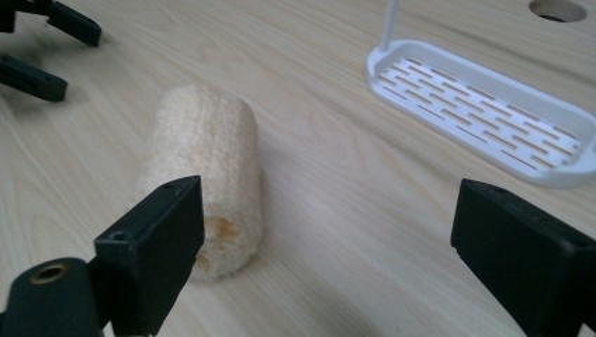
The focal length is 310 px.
I need to know if point (453,318) is closer than 6 cm to the camera.
=> no
I need to know if point (468,292) is closer than 20 cm to the camera.
=> yes
I need to know if the rack seen at (485,117) is closer than 50 cm to the camera.
=> yes
I need to know if the loofah roll seen at (207,162) is closer than 7 cm to the camera.
=> no
I need to know if point (394,281) is closer than 10 cm to the camera.
=> no
I need to know if point (162,156) is closer than 10 cm to the camera.
=> no
